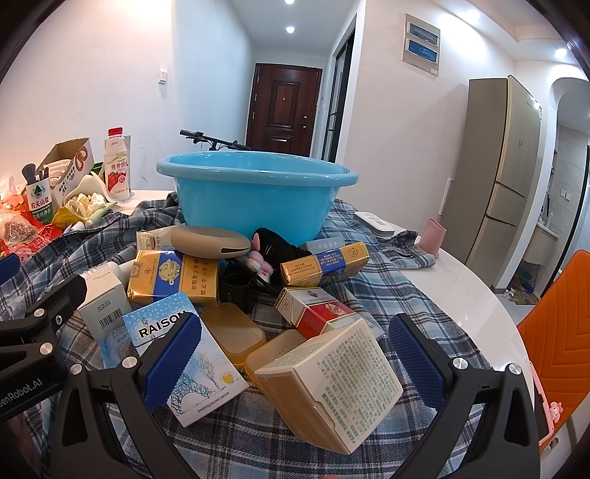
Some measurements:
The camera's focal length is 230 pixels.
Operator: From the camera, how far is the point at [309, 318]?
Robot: 177 millimeters
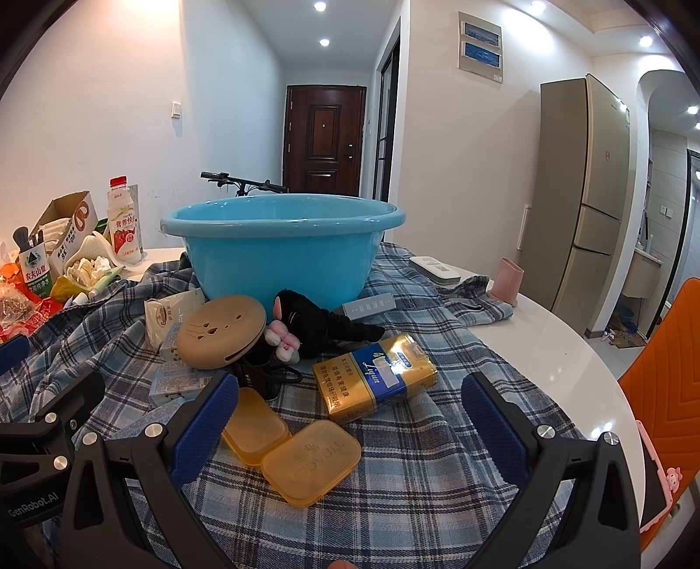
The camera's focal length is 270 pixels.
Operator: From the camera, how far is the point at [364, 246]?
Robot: 262 millimeters
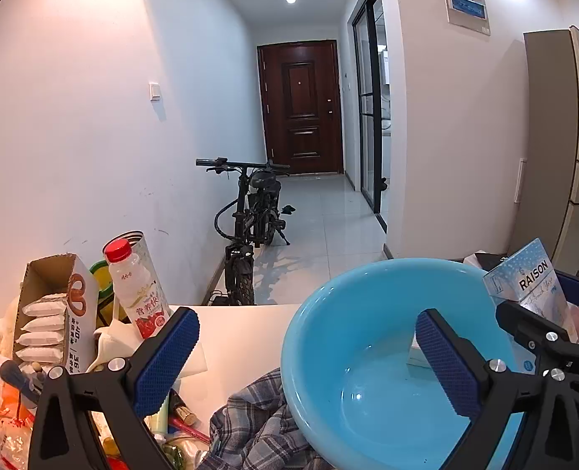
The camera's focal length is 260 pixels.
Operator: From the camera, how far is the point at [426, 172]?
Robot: 1293 millimeters
